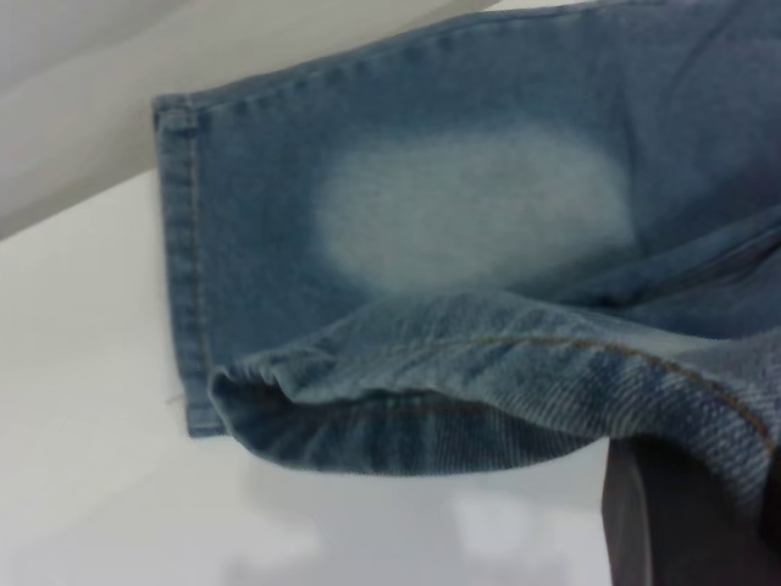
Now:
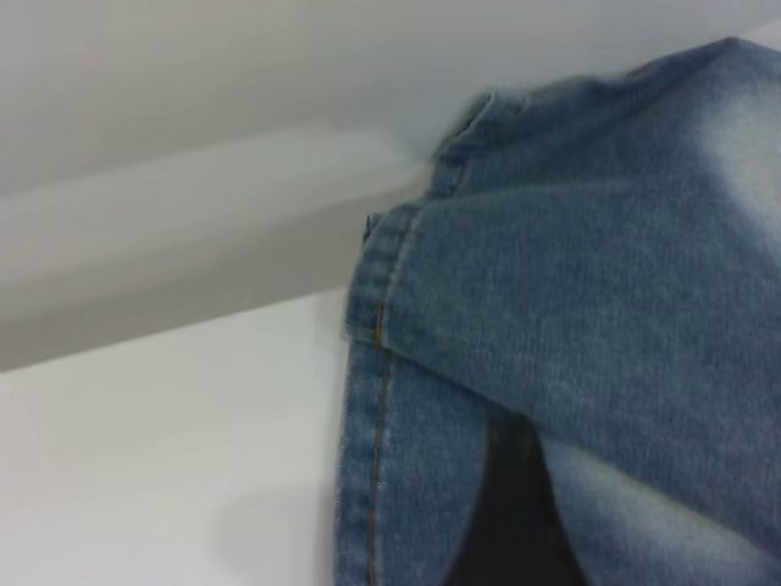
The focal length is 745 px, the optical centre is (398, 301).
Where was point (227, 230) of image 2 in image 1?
[64, 158]
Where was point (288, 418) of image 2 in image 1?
[136, 282]
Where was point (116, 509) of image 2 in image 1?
[25, 367]
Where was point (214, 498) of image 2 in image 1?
[94, 346]
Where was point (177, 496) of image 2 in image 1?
[67, 350]
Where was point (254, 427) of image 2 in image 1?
[112, 294]
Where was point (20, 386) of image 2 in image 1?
out of view
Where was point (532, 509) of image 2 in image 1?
on the gripper
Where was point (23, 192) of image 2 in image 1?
out of view
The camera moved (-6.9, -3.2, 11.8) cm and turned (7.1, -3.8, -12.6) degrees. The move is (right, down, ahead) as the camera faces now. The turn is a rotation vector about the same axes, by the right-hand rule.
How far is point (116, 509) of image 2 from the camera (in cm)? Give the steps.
Match in image 1: (25, 367)
Lens distortion: small
With the camera's turn undone = (25, 367) rotated by (-7.1, 3.8, 12.6) degrees = (65, 380)
Shift in y = 380 - 509 = -129 px
Pixels from centre = 380 - 301 = 79 px
Depth = (focal length * move down - pixels from centre * move ahead) / shift = (745 * (-3.2) - 79 * 11.8) / (-129) = (-2384 - 932.2) / (-129) = -3316.2 / (-129) = 25.7 cm
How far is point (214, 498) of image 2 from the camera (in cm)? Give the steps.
Match in image 1: (94, 346)
Lens distortion: small
With the camera's turn undone = (94, 346) rotated by (-7.1, 3.8, 12.6) degrees = (135, 375)
Shift in y = 375 - 498 = -123 px
Pixels from centre = 375 - 301 = 74 px
Depth = (focal length * move down - pixels from centre * move ahead) / shift = (745 * (-3.2) - 74 * 11.8) / (-123) = (-2384 - 873.2) / (-123) = -3257.2 / (-123) = 26.5 cm
